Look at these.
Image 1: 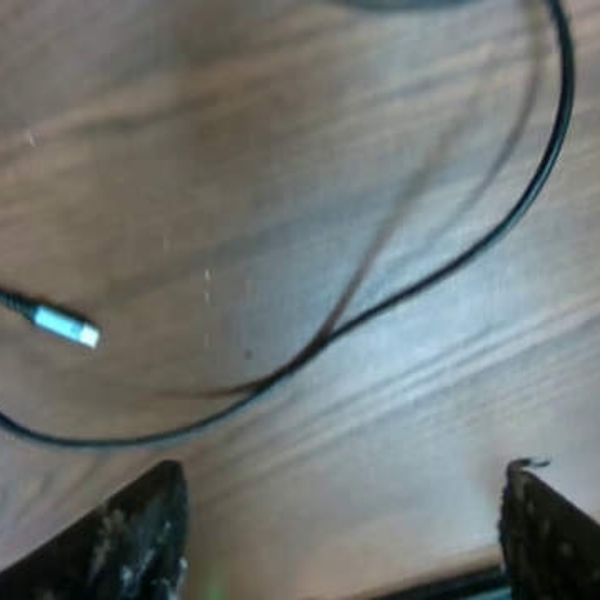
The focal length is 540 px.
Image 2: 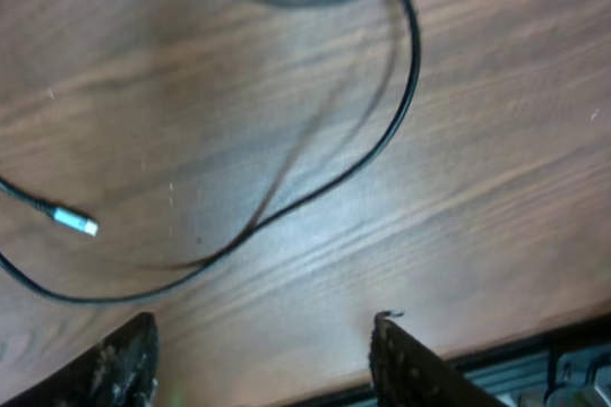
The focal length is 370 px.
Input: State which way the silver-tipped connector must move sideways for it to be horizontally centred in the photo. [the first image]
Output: right
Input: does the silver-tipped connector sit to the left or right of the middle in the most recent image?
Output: left
